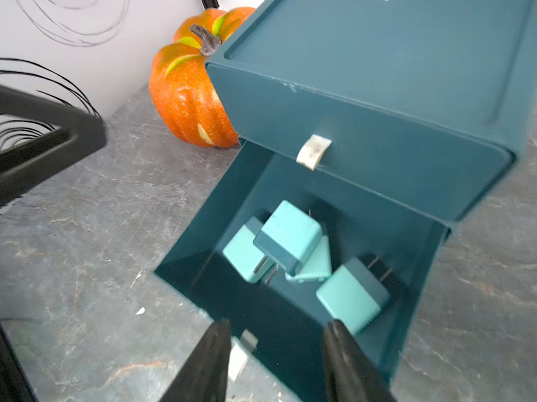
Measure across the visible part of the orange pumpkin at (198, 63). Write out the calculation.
Actual span ≈ 20.0 cm
Endpoints: (190, 142), (205, 10)
Span in the image = sqrt((205 - 190)^2 + (142 - 10)^2) = 133 px
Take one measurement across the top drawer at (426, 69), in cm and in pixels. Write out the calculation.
Actual span ≈ 17.6 cm
Endpoints: (242, 26), (534, 95)
Span in the image = sqrt((534 - 242)^2 + (95 - 26)^2) = 300 px
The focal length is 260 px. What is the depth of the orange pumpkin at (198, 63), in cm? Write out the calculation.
Depth = focal length * actual span / span in the image = 260 * 20.0 / 133 = 39.1 cm
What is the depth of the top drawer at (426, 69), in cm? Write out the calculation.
Depth = focal length * actual span / span in the image = 260 * 17.6 / 300 = 15.3 cm
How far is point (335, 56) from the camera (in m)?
0.162
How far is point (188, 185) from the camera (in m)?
0.425
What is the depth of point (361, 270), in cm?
20.9
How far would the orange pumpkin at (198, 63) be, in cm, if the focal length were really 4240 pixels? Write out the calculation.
Depth = focal length * actual span / span in the image = 4240 * 20.0 / 133 = 637.6 cm
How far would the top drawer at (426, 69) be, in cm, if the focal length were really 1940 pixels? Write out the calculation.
Depth = focal length * actual span / span in the image = 1940 * 17.6 / 300 = 113.8 cm
